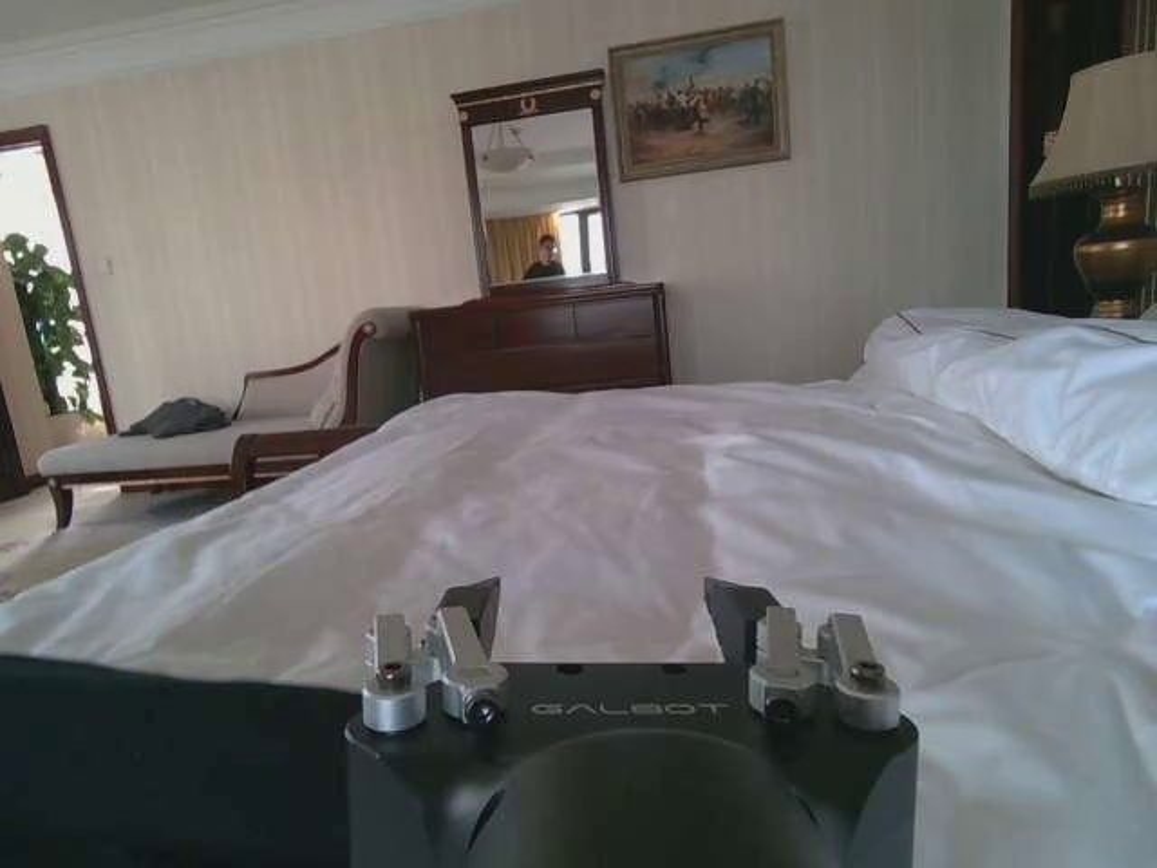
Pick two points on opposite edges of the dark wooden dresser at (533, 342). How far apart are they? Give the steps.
Actual size ~ 113.6 cm
Opposite edges: (419, 351), (666, 332)
Size in the image = sqrt((666 - 419)**2 + (351 - 332)**2) = 248 px
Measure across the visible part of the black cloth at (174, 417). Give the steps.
Actual size ~ 47.6 cm
Opposite edges: (133, 425), (222, 409)
Size in the image = sqrt((222 - 133)**2 + (425 - 409)**2) = 90 px
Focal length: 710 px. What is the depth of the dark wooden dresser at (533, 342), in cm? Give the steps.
Distance from the camera = focal length * actual size / size in the image = 710 * 113.6 / 248 = 325.2 cm
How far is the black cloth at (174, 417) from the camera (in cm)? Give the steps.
Distance from the camera = focal length * actual size / size in the image = 710 * 47.6 / 90 = 375.5 cm
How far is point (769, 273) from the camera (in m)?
3.42
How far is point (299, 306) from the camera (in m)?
3.82
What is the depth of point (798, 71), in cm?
321.9
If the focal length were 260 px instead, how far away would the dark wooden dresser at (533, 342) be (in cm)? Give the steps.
Distance from the camera = focal length * actual size / size in the image = 260 * 113.6 / 248 = 119.1 cm
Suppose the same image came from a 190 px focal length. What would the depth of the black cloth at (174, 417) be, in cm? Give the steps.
Distance from the camera = focal length * actual size / size in the image = 190 * 47.6 / 90 = 100.5 cm
